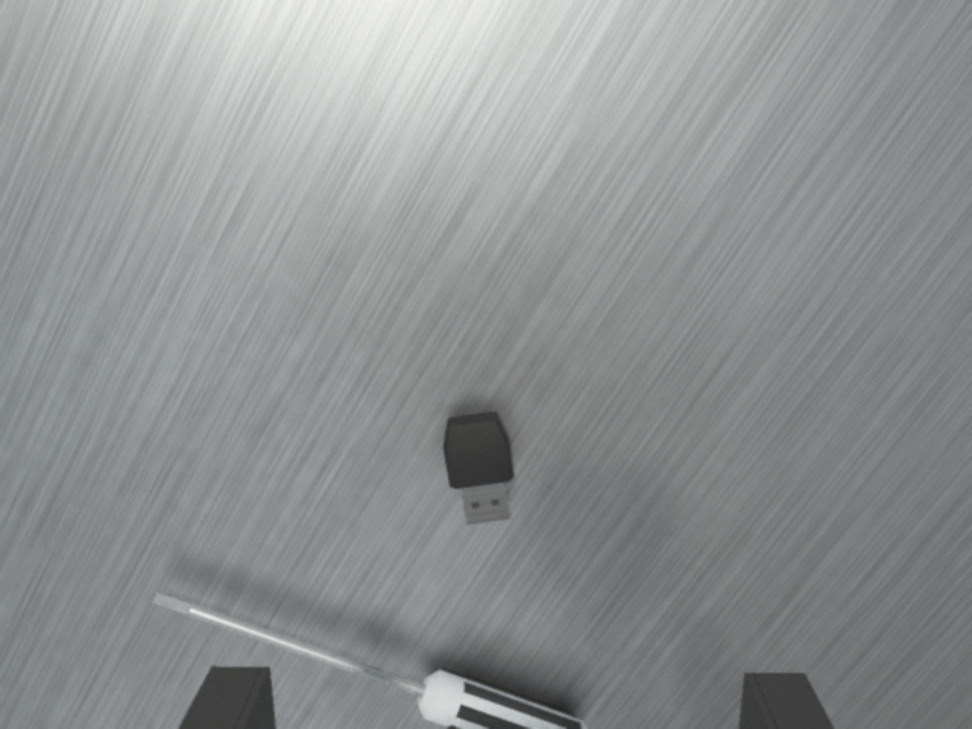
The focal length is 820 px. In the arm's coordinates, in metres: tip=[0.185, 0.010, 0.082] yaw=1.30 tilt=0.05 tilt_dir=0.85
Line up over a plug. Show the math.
Plug: at (479, 465)
Spot straight below the gripper: (490, 480)
Offset right in the picture: about -0.003 m
Offset up in the picture: about 0.004 m
Picture right, in the arm's axes = (cos(yaw), sin(yaw)) = (cos(1.30), sin(1.30)) = (0.267, 0.964)
Picture up, in the arm's axes = (-sin(yaw), cos(yaw)) = (-0.964, 0.267)
Move = offset right * picture right + offset up * picture up = -0.003 * (0.267, 0.964) + 0.004 * (-0.964, 0.267) = (-0.005, -0.002) m
Goal = tip + move = (0.185, 0.010) + (-0.005, -0.002) = (0.180, 0.008) m
Distance to move = sqrt((-0.005)^2 + (-0.002)^2) = 0.005 m
Lined up before moving (within 0.02 m)? 0.005 < 0.02, so yes
